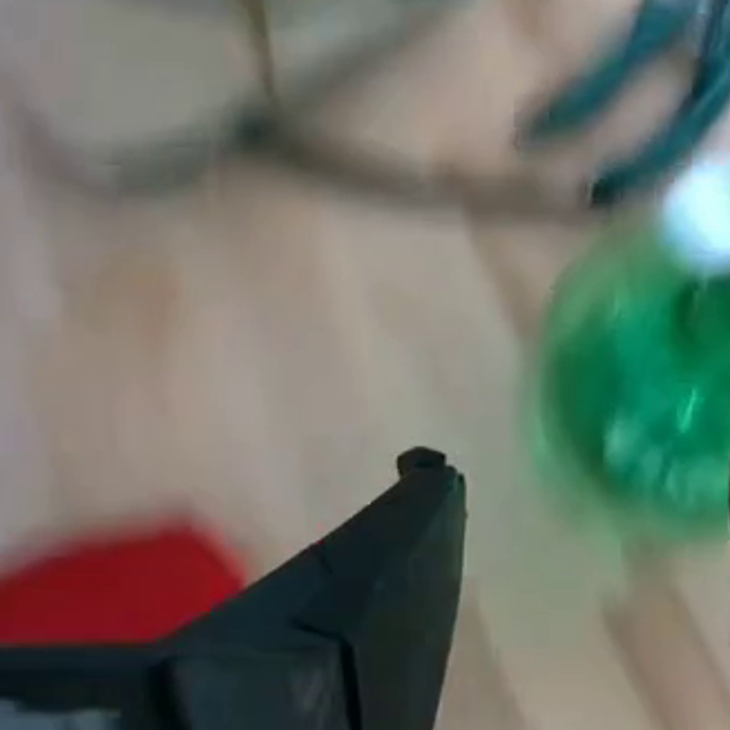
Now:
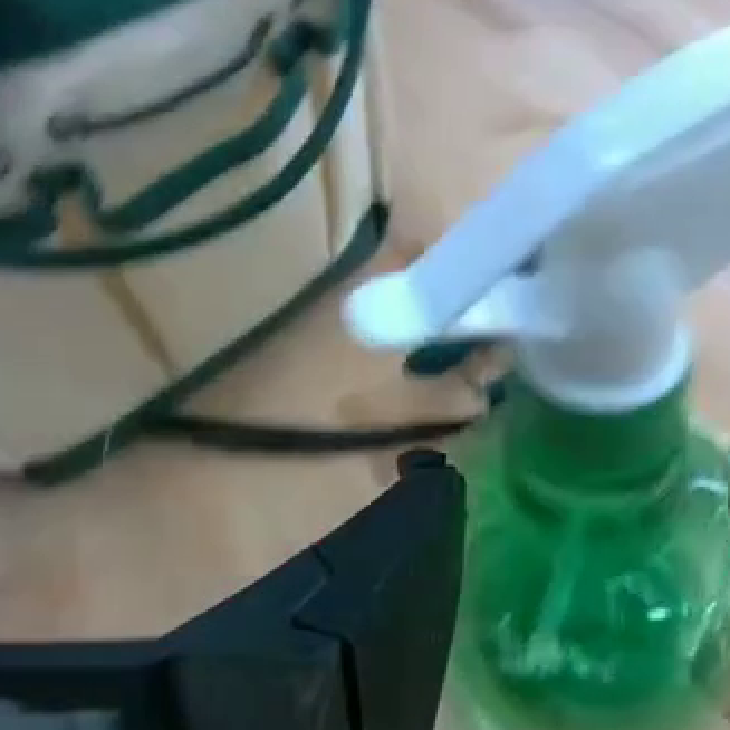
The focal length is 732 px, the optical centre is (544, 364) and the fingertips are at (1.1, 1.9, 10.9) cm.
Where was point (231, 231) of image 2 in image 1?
out of view
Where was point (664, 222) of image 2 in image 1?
out of view
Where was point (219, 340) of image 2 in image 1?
[326, 44]
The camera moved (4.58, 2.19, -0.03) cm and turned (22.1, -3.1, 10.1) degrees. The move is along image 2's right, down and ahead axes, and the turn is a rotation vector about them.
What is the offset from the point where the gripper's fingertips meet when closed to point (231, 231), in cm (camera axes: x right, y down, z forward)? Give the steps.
Same point in image 1: out of view, so can't triangulate
Estimated depth ≈ 21.5 cm
Right of the camera = (x − centre x) × depth ÷ focal length = (231 − 544) × 21.5 ÷ 732 = -9.2 cm
Down from the camera = (y − centre y) × depth ÷ focal length = (231 − 364) × 21.5 ÷ 732 = -3.9 cm
Offset = (right, down, depth) − fingertips = (-9.2, -3.9, 21.5) − (1.1, 1.9, 10.9) = (-10.3, -5.8, 10.6) cm
Would closing now pinch that exact spot? no
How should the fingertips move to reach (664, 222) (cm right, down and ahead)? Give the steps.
Same point in image 1: out of view, so can't triangulate
Estimated depth ≈ 9.1 cm
Right of the camera = (x − centre x) × depth ÷ focal length = (664 − 544) × 9.1 ÷ 732 = 1.5 cm
Down from the camera = (y − centre y) × depth ÷ focal length = (222 − 364) × 9.1 ÷ 732 = -1.8 cm
Offset = (right, down, depth) − fingertips = (1.5, -1.8, 9.1) − (1.1, 1.9, 10.9) = (0.4, -3.7, -1.8) cm
Would closing now pinch that exact spot? no
